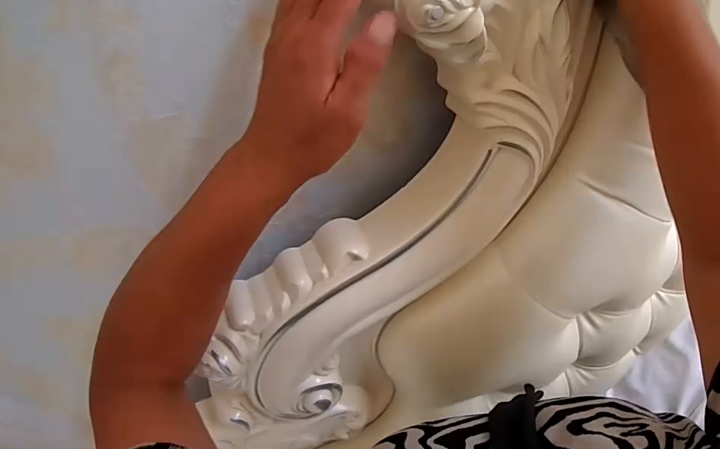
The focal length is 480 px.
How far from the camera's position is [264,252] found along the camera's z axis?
0.467 m

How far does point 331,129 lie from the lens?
0.872 ft

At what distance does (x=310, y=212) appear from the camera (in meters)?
0.471

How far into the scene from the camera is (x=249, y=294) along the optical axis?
16.15 inches

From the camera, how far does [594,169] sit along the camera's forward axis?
37.4 cm

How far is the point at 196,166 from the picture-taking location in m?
0.360

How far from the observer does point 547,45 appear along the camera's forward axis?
0.290 meters

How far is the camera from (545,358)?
21.14 inches

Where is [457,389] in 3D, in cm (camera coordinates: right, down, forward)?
(10.5, 19.2, 51.9)

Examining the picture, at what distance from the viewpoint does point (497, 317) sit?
434 millimetres
